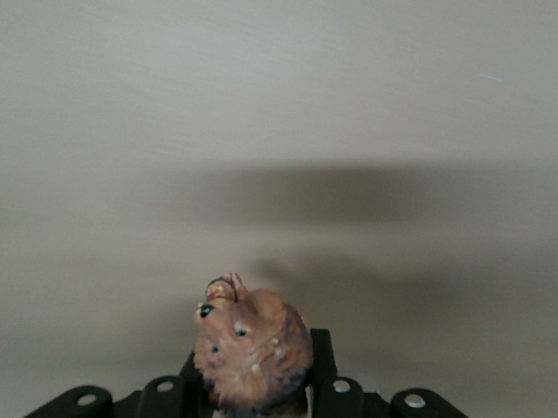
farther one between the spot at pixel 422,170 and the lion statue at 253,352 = the spot at pixel 422,170
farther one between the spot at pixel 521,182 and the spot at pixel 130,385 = the spot at pixel 130,385
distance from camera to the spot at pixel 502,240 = 0.209 m
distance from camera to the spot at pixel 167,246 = 0.217 m
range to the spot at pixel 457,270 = 0.213 m
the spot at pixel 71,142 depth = 0.207 m
